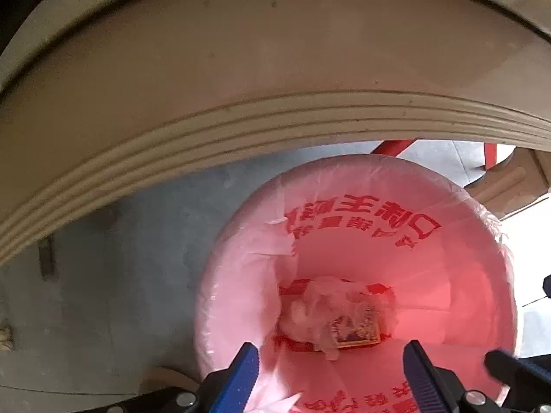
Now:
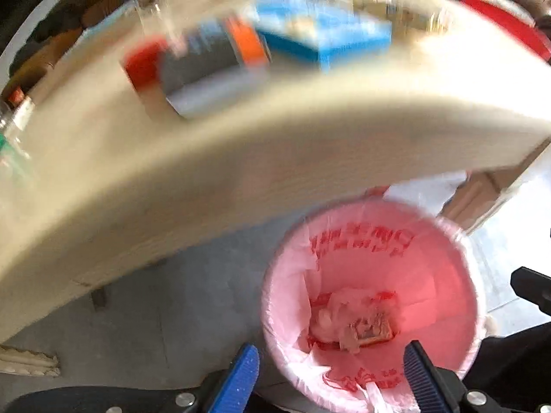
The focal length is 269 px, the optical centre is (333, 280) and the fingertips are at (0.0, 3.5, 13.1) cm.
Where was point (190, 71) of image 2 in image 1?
out of view
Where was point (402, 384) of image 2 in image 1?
out of view
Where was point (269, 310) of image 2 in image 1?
[209, 313]
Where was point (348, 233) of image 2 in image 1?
[344, 207]
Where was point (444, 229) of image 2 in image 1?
[487, 224]
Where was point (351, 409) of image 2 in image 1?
out of view
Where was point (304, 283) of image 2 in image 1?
[273, 272]
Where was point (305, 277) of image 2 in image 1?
[275, 264]
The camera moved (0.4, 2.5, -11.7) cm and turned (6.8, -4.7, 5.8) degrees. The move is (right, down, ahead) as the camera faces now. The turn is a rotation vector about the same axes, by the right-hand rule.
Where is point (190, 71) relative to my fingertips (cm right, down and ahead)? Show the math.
Match in image 1: out of view, so can't triangulate
Estimated depth ~ 7.8 cm
Right of the camera ~ -6.4 cm
Down from the camera ~ -9.3 cm
From the fingertips = (right, down, depth) - fingertips = (-6.4, -9.3, 7.8) - (0.0, 3.5, 13.1) = (-6.4, -12.8, -5.3) cm
Between the fingers? no
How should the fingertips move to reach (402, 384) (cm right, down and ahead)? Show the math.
Match in image 1: out of view, so can't triangulate
Estimated depth ~ 32.1 cm
Right of the camera ~ 8.9 cm
Down from the camera ~ 13.5 cm
From the fingertips = (right, down, depth) - fingertips = (8.9, 13.5, 32.1) - (0.0, 3.5, 13.1) = (8.9, 10.0, 19.0) cm
Between the fingers? no
